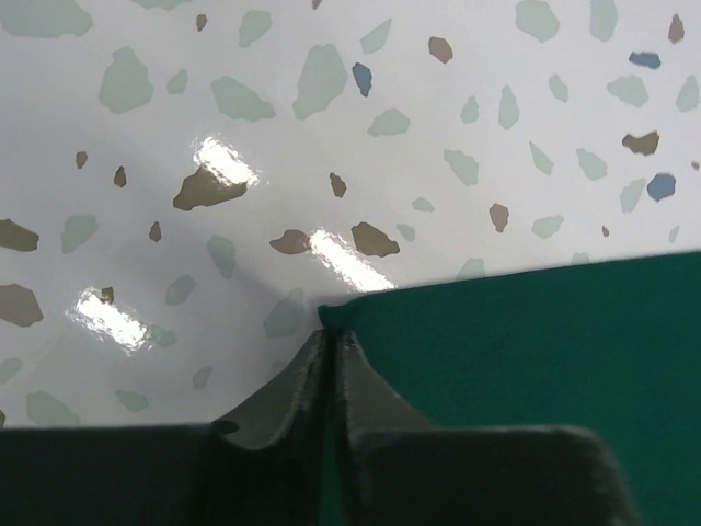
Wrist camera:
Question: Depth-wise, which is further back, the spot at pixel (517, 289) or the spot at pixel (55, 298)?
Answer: the spot at pixel (517, 289)

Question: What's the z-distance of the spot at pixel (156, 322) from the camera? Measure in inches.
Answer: ~5.5 inches

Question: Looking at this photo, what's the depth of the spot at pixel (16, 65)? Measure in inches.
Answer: ~4.8 inches

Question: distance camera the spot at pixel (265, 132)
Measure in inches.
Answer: ~5.5 inches

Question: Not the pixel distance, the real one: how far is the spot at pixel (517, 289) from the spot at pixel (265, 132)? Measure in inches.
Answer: ~4.4 inches

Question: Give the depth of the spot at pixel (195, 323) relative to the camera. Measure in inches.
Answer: ~5.6 inches

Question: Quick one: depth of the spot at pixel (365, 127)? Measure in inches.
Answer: ~5.9 inches

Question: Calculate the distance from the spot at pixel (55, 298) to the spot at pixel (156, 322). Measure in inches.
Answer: ~1.2 inches

